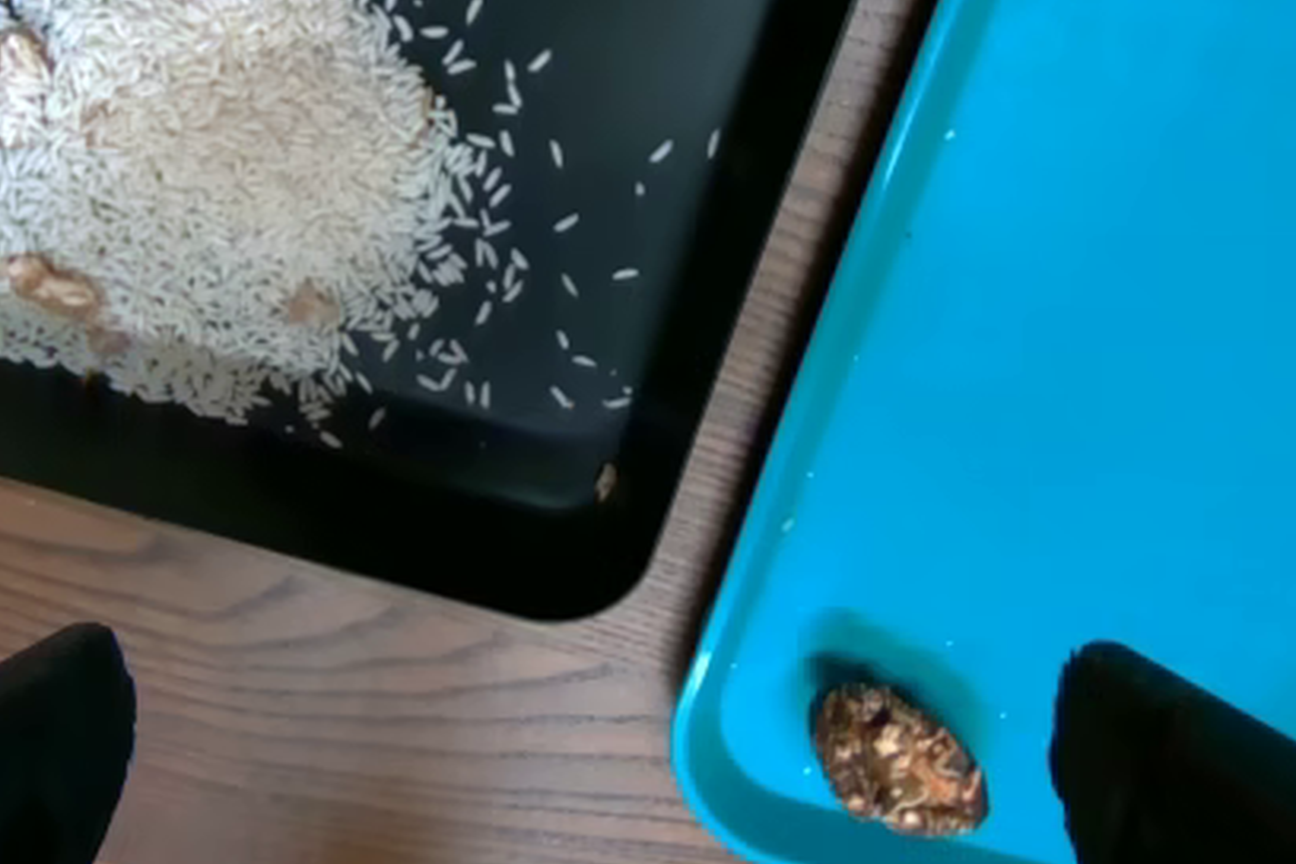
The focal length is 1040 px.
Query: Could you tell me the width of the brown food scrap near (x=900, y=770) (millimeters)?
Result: 33 mm
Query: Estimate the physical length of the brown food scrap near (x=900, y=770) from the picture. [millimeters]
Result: 56 mm
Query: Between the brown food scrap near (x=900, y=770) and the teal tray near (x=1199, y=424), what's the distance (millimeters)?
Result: 123 mm
